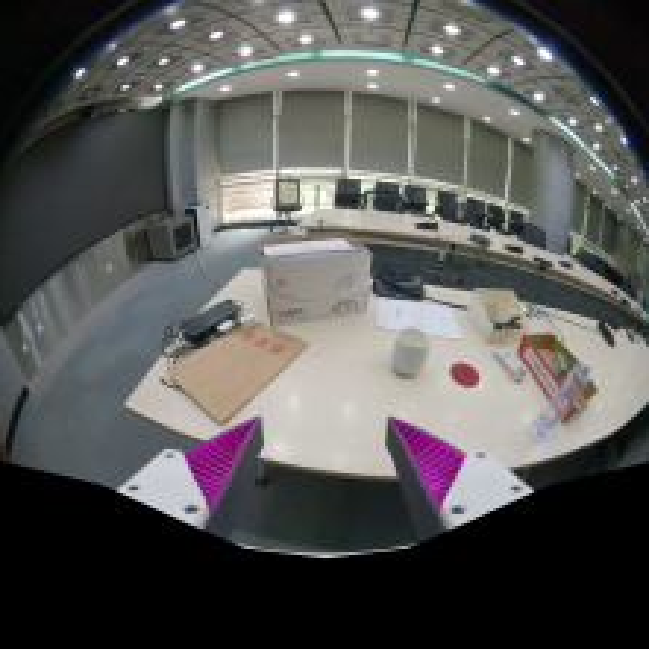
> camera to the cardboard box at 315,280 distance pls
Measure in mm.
Approx. 740 millimetres
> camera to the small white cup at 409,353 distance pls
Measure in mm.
Approx. 583 millimetres
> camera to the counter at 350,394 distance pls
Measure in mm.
Approx. 582 millimetres
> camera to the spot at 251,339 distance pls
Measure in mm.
Approx. 740 millimetres
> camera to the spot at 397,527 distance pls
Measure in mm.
Approx. 910 millimetres
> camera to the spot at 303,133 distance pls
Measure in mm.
Approx. 4048 millimetres
